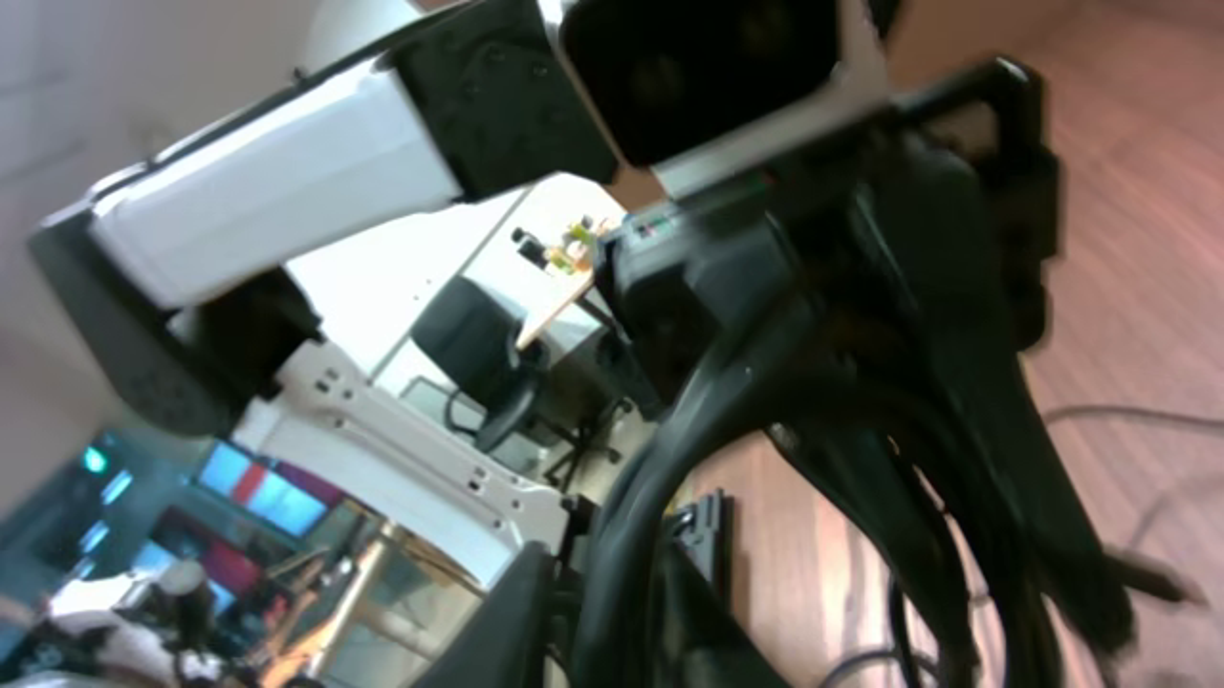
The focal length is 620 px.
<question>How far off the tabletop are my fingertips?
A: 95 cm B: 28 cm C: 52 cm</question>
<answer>B</answer>
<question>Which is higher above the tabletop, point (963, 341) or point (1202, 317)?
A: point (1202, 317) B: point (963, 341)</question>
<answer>B</answer>
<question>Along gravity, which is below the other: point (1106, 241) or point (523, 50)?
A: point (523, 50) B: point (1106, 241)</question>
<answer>B</answer>
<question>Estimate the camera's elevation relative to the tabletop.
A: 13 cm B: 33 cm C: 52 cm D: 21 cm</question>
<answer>B</answer>
